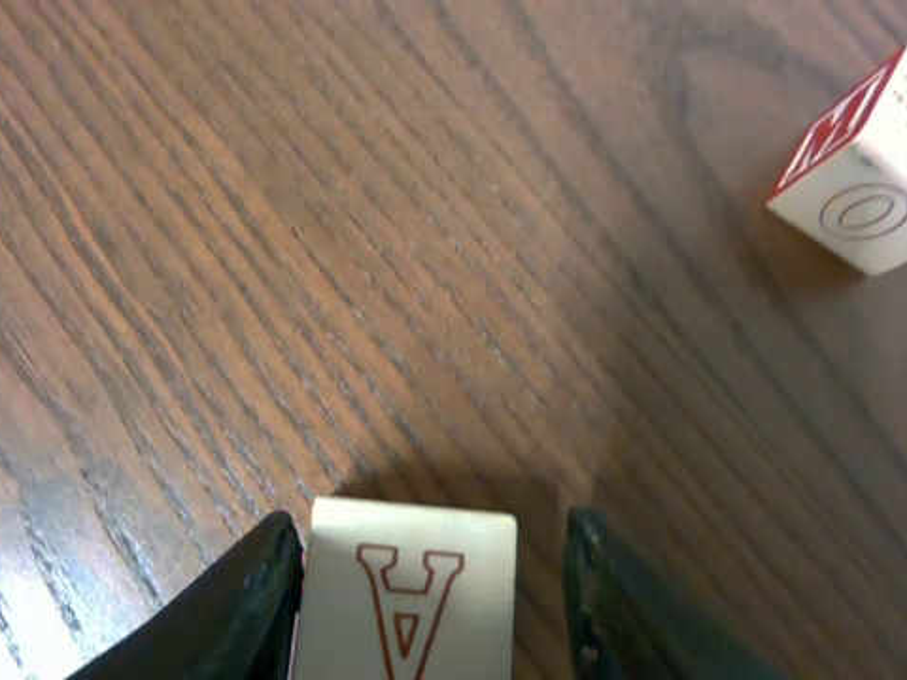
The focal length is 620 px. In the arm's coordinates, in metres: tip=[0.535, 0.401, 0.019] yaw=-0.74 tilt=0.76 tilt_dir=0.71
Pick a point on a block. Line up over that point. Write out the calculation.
Block: pixel (407, 614)
Spot straight below the gripper: (418, 562)
Gap right in the picture ≈ -0.003 m
Gap up in the picture ≈ -0.007 m
Picture right, in the arm's axes = (cos(yaw), sin(yaw)) = (cos(-0.74), sin(-0.74)) = (0.738, -0.674)
Picture up, in the arm's axes = (-sin(yaw), cos(yaw)) = (0.674, 0.738)
Move = gap right × picture right + gap up × picture up = -0.003 × (0.738, -0.674) + (-0.007) × (0.674, 0.738) = (-0.007, -0.003) m
New position = tip + move = (0.535, 0.401) + (-0.007, -0.003) = (0.528, 0.398) m
Distance to move = √((-0.007)² + (-0.003)²) = 0.008 m
Lined up before the move (within 0.02 m)? 0.008 < 0.02, so yes
